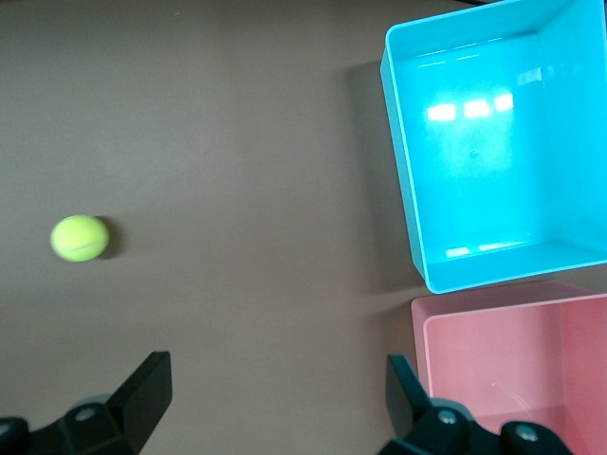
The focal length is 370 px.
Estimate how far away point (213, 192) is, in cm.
54.1
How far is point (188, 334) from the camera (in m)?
0.568
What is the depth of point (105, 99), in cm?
52.9
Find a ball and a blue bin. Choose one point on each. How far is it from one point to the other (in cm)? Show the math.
Ball: pixel (80, 237), depth ~ 50.3 cm
Blue bin: pixel (417, 219), depth ~ 44.4 cm
Difference across the image ~ 44.8 cm
Depth difference = 50.3 - 44.4 = 5.9 cm
Total distance = sqrt(difference across the image**2 + depth difference**2) = sqrt(44.8**2 + 5.9**2) = 45.2 cm
